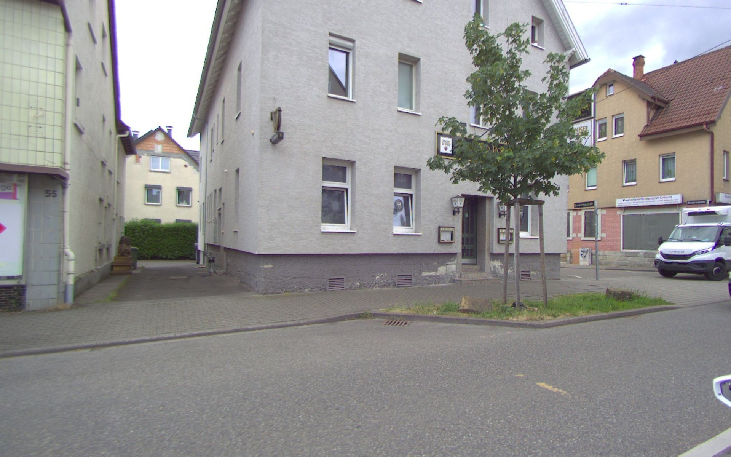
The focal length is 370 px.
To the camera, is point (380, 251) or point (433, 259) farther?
point (433, 259)

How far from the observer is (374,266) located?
1043 cm

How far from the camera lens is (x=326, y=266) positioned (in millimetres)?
9759

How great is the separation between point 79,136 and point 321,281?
23.0 ft

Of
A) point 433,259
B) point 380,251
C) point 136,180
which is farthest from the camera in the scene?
point 136,180

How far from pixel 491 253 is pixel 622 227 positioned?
16005 mm

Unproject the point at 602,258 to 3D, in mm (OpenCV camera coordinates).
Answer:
(15131, 1661, 24258)

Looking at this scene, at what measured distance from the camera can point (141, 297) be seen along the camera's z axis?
341 inches

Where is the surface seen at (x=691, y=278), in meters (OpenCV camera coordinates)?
(12.02, 1.70, 13.93)

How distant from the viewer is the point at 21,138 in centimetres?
694

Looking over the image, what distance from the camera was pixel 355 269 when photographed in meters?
10.1

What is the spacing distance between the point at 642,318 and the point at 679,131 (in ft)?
63.2

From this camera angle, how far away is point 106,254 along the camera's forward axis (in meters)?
14.7

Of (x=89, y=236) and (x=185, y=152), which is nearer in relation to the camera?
(x=89, y=236)

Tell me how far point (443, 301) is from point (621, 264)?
1956cm

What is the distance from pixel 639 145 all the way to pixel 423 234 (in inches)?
752

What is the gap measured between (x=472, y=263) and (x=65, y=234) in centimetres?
1094

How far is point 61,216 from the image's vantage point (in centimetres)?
749

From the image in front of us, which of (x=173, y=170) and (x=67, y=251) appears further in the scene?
(x=173, y=170)

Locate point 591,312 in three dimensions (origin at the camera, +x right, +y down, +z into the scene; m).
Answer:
(4.40, 1.53, 7.40)

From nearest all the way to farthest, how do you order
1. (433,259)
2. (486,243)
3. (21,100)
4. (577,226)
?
(21,100) < (433,259) < (486,243) < (577,226)

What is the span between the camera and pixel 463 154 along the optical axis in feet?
26.6

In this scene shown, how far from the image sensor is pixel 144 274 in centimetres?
1436
